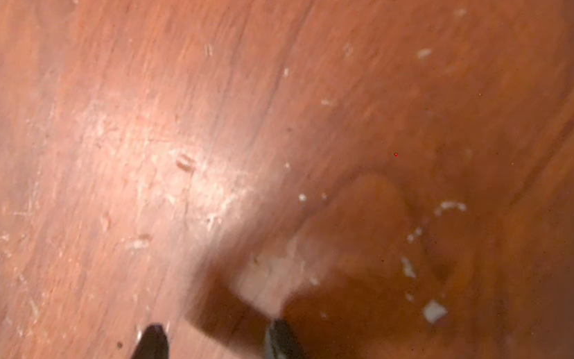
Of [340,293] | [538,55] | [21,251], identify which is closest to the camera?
[538,55]

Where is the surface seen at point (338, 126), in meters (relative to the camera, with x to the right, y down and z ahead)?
(0.008, -0.009, 0.085)

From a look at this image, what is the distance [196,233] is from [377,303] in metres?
0.037

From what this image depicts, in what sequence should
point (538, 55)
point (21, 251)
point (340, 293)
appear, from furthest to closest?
point (21, 251)
point (340, 293)
point (538, 55)

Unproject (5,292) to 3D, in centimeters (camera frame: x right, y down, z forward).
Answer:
(-7.8, 2.9, 12.6)

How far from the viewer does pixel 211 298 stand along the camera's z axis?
10.6 centimetres

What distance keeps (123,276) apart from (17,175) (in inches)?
1.41

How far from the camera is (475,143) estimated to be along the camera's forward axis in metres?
0.080

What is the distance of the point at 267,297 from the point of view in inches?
3.99

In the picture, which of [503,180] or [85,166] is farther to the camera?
[85,166]

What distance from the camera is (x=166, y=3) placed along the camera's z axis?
8.4cm

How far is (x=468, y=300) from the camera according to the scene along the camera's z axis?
0.295 feet

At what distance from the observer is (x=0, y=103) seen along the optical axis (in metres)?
0.105

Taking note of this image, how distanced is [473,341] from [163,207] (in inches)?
2.43

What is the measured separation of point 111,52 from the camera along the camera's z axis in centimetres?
9.1

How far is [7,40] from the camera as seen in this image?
9.8 centimetres

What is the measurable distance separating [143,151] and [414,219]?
54 millimetres

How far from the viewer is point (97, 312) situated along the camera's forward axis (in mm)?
118

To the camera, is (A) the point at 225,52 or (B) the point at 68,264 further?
(B) the point at 68,264

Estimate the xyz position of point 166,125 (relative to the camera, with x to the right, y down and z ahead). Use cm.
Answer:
(-2.5, -1.0, 9.4)

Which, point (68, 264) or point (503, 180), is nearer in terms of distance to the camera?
point (503, 180)

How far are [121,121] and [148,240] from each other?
2.6 cm
